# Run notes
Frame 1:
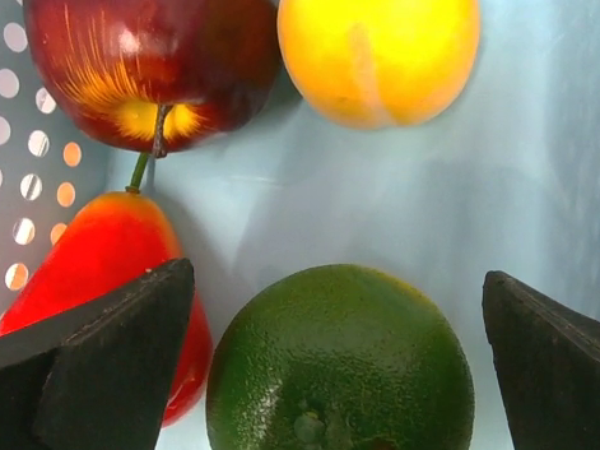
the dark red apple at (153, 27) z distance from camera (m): 0.13
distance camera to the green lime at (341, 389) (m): 0.11
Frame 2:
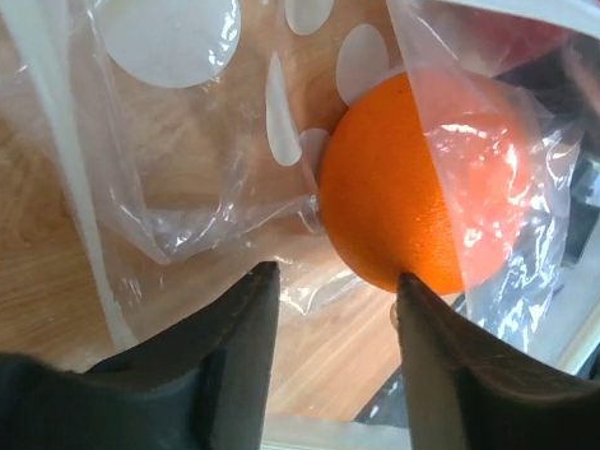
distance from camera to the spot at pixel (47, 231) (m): 0.11
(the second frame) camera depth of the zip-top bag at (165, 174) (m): 0.13
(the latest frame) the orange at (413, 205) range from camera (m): 0.14
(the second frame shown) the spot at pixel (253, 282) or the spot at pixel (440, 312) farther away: spot at pixel (253, 282)
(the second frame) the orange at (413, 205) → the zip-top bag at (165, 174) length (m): 0.07
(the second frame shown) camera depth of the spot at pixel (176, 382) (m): 0.07
